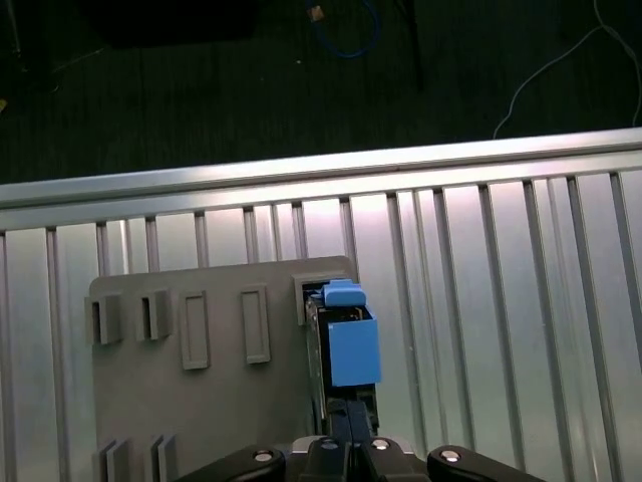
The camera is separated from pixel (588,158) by 34.3 centimetres.
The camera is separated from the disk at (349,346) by 16.3 centimetres.
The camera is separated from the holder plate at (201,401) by 30.3 centimetres.
